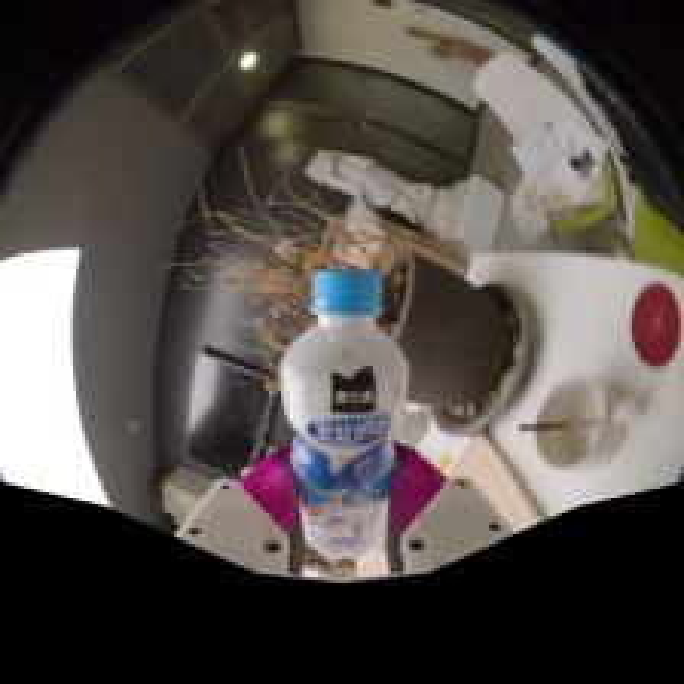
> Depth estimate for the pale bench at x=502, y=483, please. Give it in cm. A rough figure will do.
27 centimeters from the camera.
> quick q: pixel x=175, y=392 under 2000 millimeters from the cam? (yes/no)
no
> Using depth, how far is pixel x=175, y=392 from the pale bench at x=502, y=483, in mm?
My estimate is 3223 millimeters.
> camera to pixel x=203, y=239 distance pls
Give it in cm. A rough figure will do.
229 centimeters or so.
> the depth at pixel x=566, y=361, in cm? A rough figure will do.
Around 24 centimeters.
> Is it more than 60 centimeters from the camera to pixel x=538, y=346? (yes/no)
no
